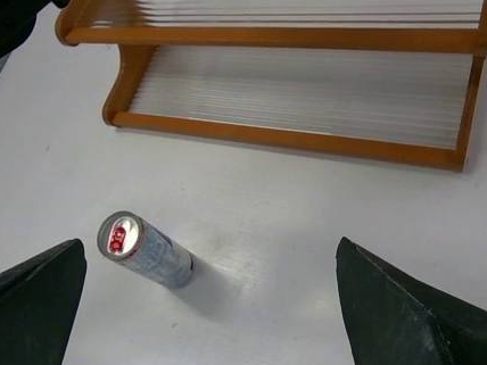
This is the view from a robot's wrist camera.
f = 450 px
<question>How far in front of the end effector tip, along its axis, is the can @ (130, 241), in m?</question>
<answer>The axial distance from the jaws to the can @ (130, 241) is 0.167 meters.</answer>
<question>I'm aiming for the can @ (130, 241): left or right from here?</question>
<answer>Aligning the TCP with the can @ (130, 241) requires a shift to the left.</answer>
